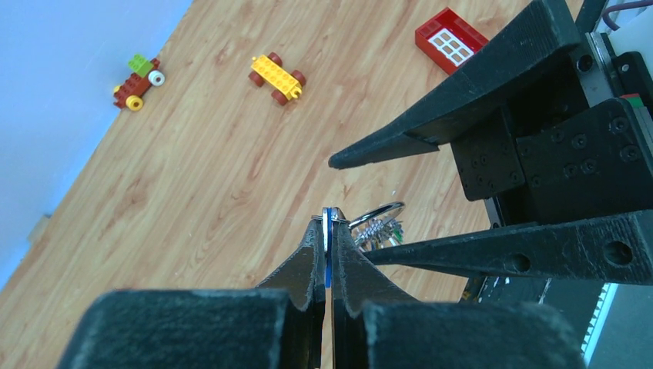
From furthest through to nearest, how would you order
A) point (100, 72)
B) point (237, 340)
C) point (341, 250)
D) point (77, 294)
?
point (100, 72) > point (77, 294) > point (341, 250) > point (237, 340)

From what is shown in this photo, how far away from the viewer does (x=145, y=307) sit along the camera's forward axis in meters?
0.032

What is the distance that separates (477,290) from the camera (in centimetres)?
43.5

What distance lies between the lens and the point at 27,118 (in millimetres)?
546

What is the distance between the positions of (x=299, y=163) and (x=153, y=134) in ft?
0.995

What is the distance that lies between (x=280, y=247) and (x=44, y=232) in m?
0.476

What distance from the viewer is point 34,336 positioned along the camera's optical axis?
21.84 inches

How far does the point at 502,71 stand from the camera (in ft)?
0.425

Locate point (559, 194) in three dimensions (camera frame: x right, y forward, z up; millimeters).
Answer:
(92, 134, -3)

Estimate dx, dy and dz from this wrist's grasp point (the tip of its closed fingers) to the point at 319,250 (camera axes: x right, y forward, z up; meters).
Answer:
(-0.003, -0.043, -0.003)

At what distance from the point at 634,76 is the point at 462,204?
35.9cm

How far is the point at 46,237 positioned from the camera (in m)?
0.611

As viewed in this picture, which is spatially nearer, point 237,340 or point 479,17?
point 237,340

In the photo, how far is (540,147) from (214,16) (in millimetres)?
716

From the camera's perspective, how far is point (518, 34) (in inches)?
4.85

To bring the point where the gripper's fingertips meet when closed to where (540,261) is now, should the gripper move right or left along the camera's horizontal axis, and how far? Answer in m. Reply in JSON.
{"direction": "right", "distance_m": 0.079}

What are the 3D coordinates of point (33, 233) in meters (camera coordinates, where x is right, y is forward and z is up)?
(-0.564, 0.620, -0.086)

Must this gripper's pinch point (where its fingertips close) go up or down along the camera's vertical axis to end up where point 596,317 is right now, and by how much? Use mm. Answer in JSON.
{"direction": "down", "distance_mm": 136}

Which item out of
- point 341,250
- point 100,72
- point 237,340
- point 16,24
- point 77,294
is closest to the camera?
point 237,340

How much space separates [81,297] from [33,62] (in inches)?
15.35

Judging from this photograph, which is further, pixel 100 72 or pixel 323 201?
pixel 100 72

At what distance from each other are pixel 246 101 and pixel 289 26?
0.170 m

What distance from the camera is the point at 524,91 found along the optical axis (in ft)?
0.501

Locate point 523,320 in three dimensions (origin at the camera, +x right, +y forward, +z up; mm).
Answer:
(18, 32, -13)

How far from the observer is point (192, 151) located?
592 millimetres

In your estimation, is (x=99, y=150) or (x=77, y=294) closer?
(x=77, y=294)

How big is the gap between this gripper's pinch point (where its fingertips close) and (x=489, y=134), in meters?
0.093
